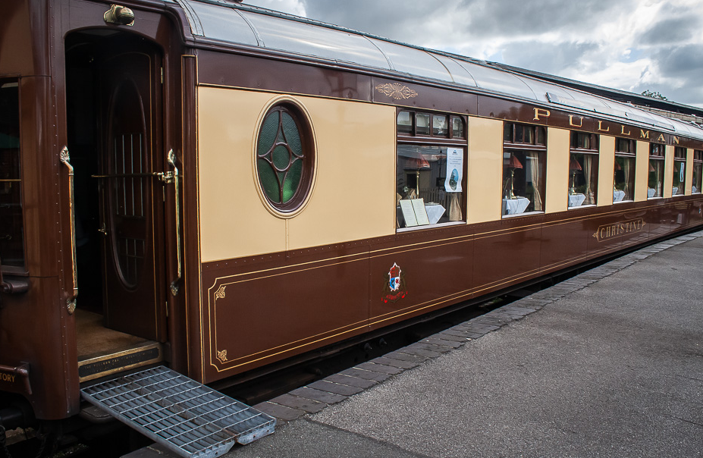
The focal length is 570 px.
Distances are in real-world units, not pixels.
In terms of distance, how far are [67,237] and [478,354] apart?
10.3 feet

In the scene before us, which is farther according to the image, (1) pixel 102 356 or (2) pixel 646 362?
(2) pixel 646 362

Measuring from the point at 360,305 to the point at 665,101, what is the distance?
2979 centimetres

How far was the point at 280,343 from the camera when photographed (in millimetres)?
4122

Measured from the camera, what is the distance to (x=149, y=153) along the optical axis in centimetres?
368

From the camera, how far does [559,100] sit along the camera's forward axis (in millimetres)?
7708

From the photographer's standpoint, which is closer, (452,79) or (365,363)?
(365,363)

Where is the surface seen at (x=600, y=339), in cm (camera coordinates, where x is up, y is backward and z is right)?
(-99, -510, 223)

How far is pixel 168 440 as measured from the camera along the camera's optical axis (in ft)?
9.52

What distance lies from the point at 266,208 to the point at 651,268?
7.10 m

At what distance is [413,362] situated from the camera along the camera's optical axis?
14.5ft

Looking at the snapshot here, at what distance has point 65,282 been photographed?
10.4 feet

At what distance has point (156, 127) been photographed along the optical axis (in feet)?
11.9

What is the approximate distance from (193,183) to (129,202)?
67 centimetres

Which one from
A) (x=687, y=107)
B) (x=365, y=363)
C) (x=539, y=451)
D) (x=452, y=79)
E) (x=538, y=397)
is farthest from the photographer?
(x=687, y=107)

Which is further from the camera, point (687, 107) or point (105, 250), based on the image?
point (687, 107)

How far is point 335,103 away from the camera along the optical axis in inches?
173

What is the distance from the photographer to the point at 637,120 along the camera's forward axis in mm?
10324

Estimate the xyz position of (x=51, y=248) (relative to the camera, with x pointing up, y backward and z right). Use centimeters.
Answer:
(-11, -312, -165)

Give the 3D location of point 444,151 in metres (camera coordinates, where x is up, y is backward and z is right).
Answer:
(0.77, -5.61, 0.92)

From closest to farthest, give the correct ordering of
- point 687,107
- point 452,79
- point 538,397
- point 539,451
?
point 539,451 → point 538,397 → point 452,79 → point 687,107

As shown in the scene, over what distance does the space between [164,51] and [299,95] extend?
0.98m

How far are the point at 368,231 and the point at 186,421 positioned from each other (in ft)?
7.40
